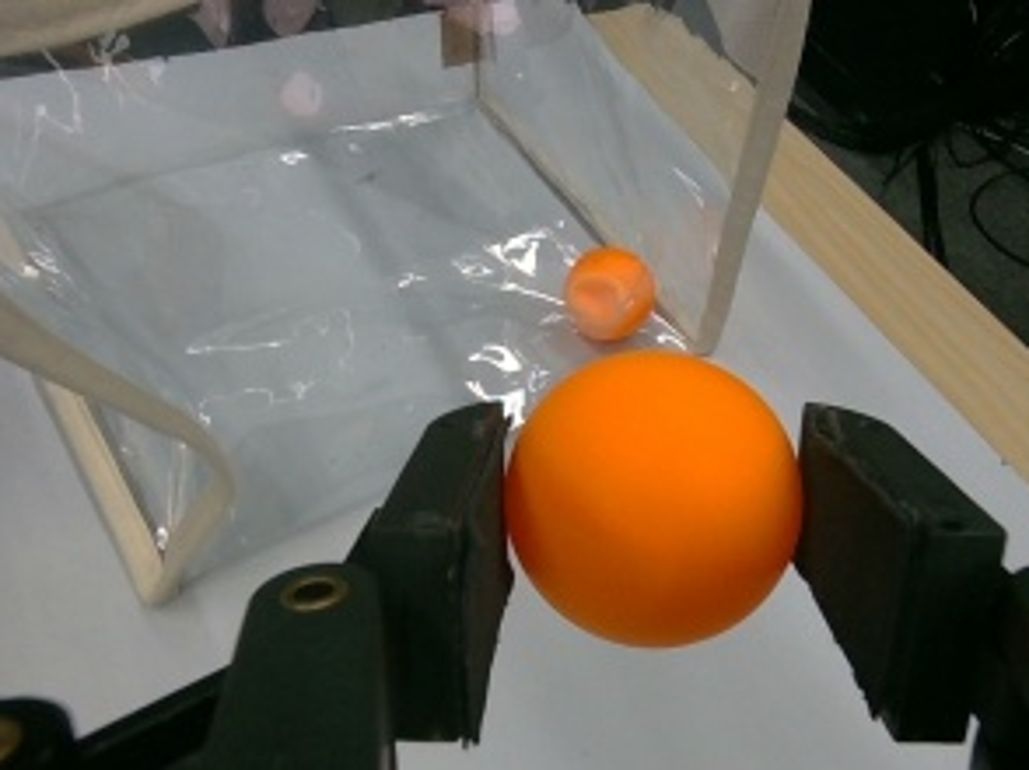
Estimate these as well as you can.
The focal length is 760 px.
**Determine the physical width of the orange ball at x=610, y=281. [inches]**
1.5in

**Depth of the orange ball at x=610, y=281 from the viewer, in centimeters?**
31.6cm

